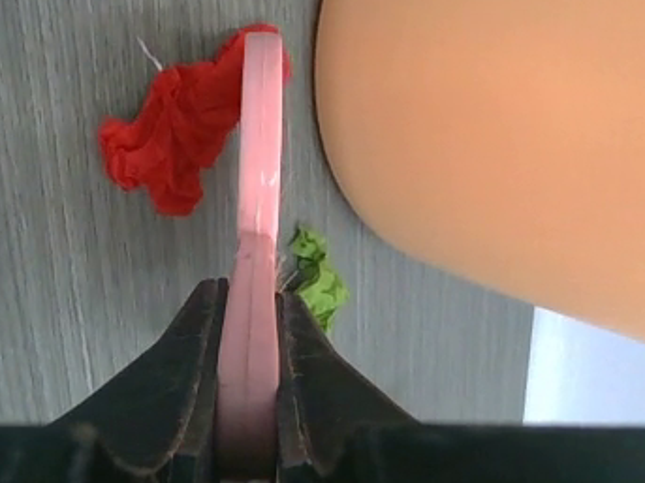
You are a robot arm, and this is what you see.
Q: Give me the direct distance from the point at (619, 196) to the point at (508, 15). Give it in millimeters. Return JSON.
A: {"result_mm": 68}
Q: Depth estimate for the point at (258, 339), please. Give it in millimeters. Return JSON.
A: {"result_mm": 108}
Q: Check which of the point at (591, 331) and the point at (508, 15) is farther from the camera. Return JSON.
A: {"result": "point at (591, 331)"}
Q: How far away does the point at (202, 153) sit from the point where this was shot, in millimeters? Return JSON.
A: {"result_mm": 260}
Q: How much farther from the viewer is the point at (619, 196) than the point at (311, 427), in millimeters? Return JSON.
A: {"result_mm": 157}
Q: Is the point at (168, 130) more distant from the camera than 570 millimeters? Return JSON.
A: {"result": false}
